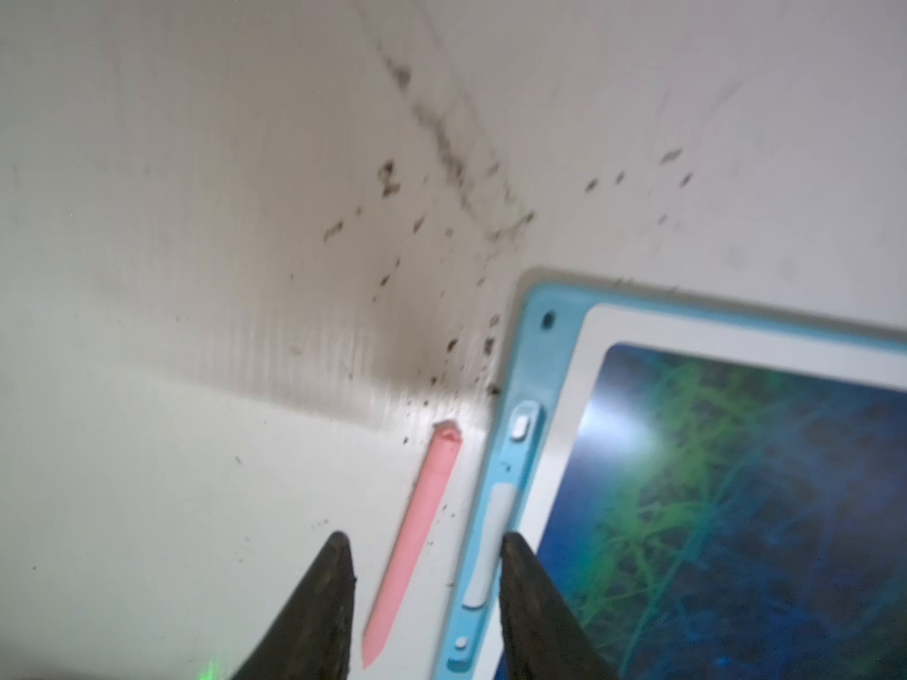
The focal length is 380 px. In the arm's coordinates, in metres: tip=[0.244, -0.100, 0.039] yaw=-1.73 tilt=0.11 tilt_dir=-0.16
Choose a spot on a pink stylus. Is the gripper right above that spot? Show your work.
Pink stylus: at (446, 440)
Going straight down, the gripper lands at: (428, 470)
Gap right in the image ≈ 0.005 m
Gap up in the image ≈ 0.012 m
Image right, in the arm's axes = (cos(yaw), sin(yaw)) = (cos(-1.73), sin(-1.73)) = (-0.159, -0.987)
Image up, in the arm's axes = (-sin(yaw), cos(yaw)) = (0.987, -0.159)
Move = gap right × image right + gap up × image up = 0.005 × (-0.159, -0.987) + 0.012 × (0.987, -0.159) = (0.011, -0.007) m
Goal = tip + move = (0.244, -0.100) + (0.011, -0.007) = (0.255, -0.107) m
Distance to move = √(0.011² + (-0.007)²) = 0.013 m
Lined up (within 0.02 m)? 0.013 < 0.02, so yes
